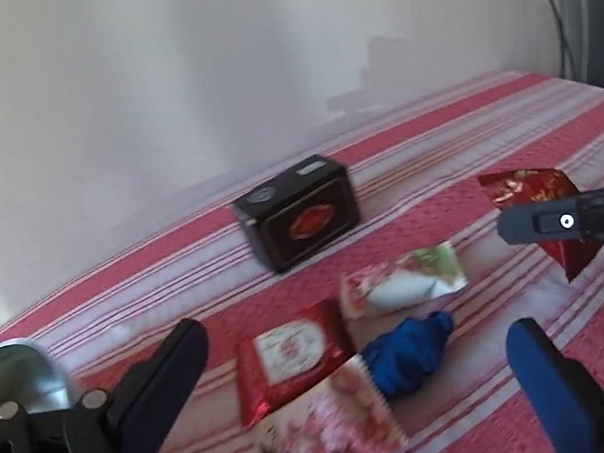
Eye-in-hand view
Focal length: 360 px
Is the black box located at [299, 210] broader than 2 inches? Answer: yes
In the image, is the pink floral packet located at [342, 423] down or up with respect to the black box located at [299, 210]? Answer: down
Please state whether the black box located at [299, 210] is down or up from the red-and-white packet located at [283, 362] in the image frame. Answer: up
